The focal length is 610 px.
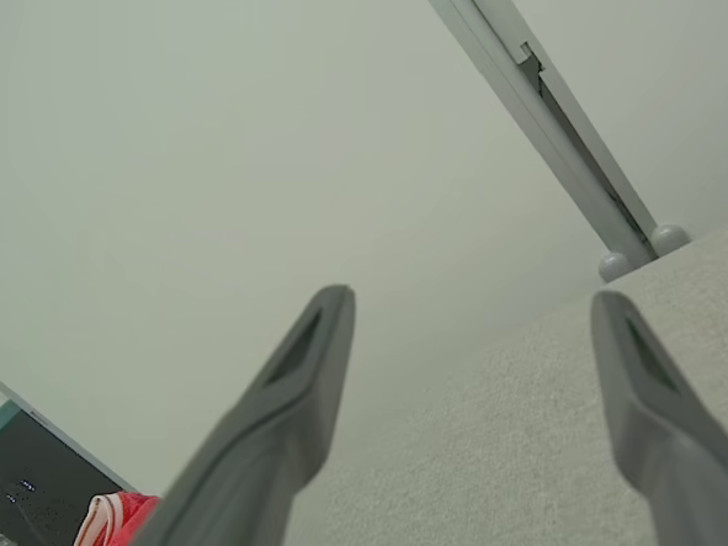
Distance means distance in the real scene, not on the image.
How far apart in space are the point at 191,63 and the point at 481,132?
1.082 ft

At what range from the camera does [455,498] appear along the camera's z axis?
324mm

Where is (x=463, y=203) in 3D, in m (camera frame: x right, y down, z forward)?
(0.115, -0.081, 0.688)

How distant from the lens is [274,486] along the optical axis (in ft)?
0.25

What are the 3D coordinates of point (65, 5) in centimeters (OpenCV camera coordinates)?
(-32.2, -29.3, 71.8)

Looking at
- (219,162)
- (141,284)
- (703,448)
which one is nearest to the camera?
(703,448)

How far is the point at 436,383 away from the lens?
0.48 metres

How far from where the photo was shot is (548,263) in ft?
2.27

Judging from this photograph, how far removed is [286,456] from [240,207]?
72.9 cm

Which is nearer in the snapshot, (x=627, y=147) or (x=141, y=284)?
(x=627, y=147)

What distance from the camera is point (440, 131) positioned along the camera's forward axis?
65.4 centimetres

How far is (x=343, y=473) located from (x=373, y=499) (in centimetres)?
6.8

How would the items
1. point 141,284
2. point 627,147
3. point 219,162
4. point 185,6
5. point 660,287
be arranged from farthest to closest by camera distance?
1. point 141,284
2. point 219,162
3. point 185,6
4. point 627,147
5. point 660,287

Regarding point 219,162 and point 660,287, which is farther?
point 219,162

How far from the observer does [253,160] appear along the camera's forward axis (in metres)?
0.75

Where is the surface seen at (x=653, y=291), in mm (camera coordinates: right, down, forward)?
(179, 11, 348)

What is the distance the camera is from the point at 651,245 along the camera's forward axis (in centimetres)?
64.9

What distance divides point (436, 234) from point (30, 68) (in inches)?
20.18

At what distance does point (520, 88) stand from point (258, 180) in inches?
13.13

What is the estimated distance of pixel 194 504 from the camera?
7.1cm

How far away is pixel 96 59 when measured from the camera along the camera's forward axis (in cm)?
74.3

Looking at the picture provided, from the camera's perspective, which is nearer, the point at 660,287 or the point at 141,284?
the point at 660,287

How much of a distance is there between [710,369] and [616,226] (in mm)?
419
